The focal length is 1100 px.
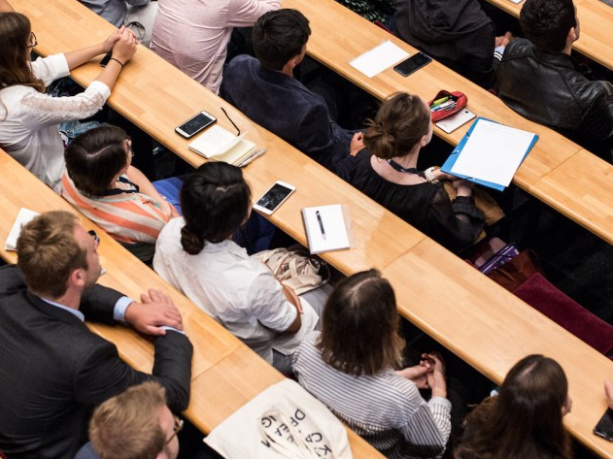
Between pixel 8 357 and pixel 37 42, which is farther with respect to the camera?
pixel 37 42

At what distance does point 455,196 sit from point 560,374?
1.61 m

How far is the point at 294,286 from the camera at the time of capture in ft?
15.5

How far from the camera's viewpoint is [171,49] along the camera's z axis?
5853mm

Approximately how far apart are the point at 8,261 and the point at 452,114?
2.18 metres

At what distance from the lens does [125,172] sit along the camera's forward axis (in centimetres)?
484

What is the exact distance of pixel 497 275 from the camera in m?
4.88

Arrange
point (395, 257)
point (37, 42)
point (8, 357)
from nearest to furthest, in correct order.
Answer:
point (8, 357)
point (395, 257)
point (37, 42)

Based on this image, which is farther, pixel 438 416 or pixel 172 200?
pixel 172 200

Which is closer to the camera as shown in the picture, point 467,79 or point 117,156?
point 117,156

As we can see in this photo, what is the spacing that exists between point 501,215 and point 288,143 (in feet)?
3.47

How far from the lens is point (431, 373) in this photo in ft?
14.4

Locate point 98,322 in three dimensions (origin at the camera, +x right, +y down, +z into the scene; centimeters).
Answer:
(-81, 36, 430)

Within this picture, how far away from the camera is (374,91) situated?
18.0 ft

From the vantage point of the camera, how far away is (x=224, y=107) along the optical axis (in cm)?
529

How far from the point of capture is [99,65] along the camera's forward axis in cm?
555

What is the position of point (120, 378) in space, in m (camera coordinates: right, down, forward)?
(-0.65, 0.52, 3.85)

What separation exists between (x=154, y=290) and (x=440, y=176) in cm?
148

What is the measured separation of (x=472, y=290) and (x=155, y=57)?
216cm

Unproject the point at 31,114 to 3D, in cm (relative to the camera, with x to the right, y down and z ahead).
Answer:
(-127, -53, 506)

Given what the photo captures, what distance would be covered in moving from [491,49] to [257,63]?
131cm

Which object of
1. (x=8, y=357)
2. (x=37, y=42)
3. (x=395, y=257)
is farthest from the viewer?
(x=37, y=42)

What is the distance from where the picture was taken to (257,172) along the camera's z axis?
5000mm
